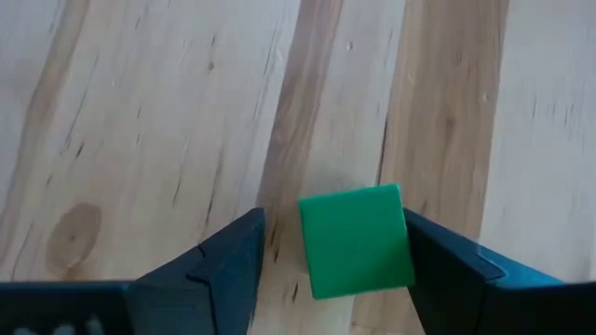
Operator: From this vantage point, how far off is point (155, 262)?
Robot: 4.5 inches.
Operator: i need the depth for the green cube @ (357, 239)
Robot: 3.5 inches.
Operator: Tell me if point (237, 156) is beyond 3 inches from the camera. (yes/no)
Robot: Yes.
Operator: Is it more than 3 inches from the camera to point (183, 59)? (yes/no)
Robot: Yes.
Operator: Point (476, 61) is less than 8 inches from camera, true? (yes/no)
Robot: Yes.
Operator: Give me the range from the camera to point (430, 211).
Robot: 4.7 inches.
Operator: what depth is point (136, 173) at
Robot: 4.7 inches.
Operator: How far off is point (458, 132) from whoever took this picture?
Robot: 4.9 inches.
